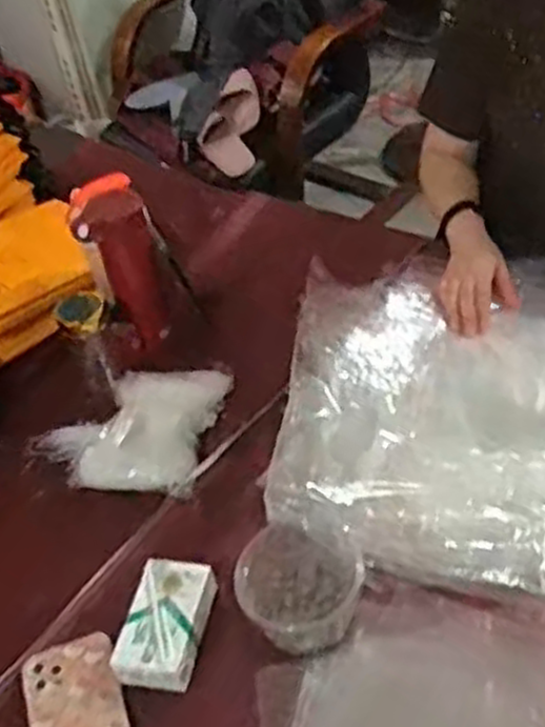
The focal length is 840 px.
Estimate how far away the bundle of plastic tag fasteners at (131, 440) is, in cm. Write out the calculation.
Opposite edges: (30, 450), (232, 378)
Physical size ≈ 25.0 cm
Size in the image = √((232 - 30)² + (450 - 378)²) = 214 px
Distance = focal length · physical size / size in the image = 840 · 25.0 / 214 = 98.1 cm
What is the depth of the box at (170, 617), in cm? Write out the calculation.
Opposite edges: (182, 561), (144, 688)
Physical size ≈ 12.5 cm
Size in the image = √((182 - 144)² + (688 - 561)²) = 133 px
Distance = focal length · physical size / size in the image = 840 · 12.5 / 133 = 78.9 cm
